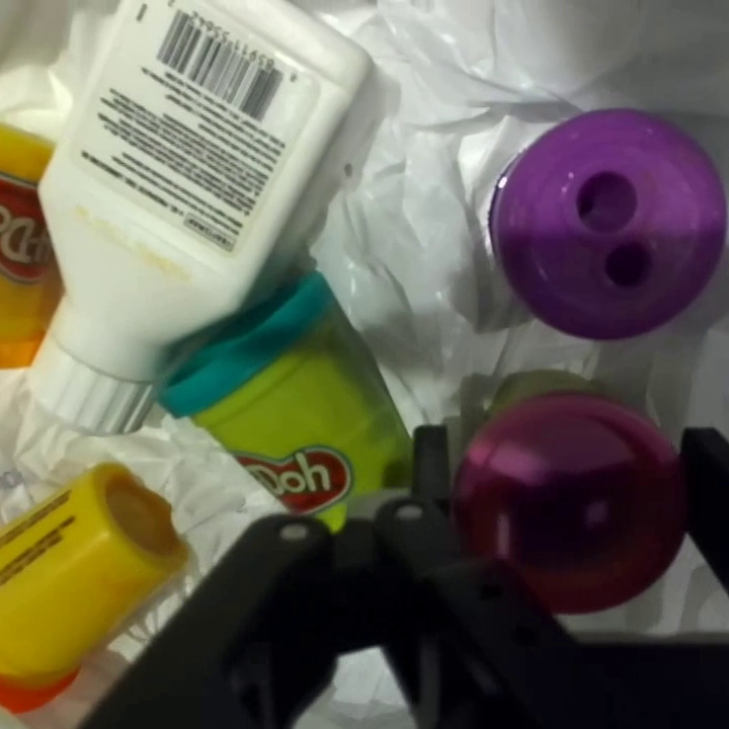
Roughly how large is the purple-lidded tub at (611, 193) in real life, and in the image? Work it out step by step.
Physical size ≈ 4.5 cm
Opposite edges: (521, 300), (700, 147)
Size in the image = √((700 - 521)² + (300 - 147)²) = 235 px
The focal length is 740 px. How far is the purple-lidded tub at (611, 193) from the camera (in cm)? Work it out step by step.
Depth = focal length · physical size / size in the image = 740 · 4.5 / 235 = 14.2 cm
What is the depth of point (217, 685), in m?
0.085
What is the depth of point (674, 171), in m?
0.142
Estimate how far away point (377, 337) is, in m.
0.191
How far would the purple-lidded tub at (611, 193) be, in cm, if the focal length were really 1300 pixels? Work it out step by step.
Depth = focal length · physical size / size in the image = 1300 · 4.5 / 235 = 24.9 cm
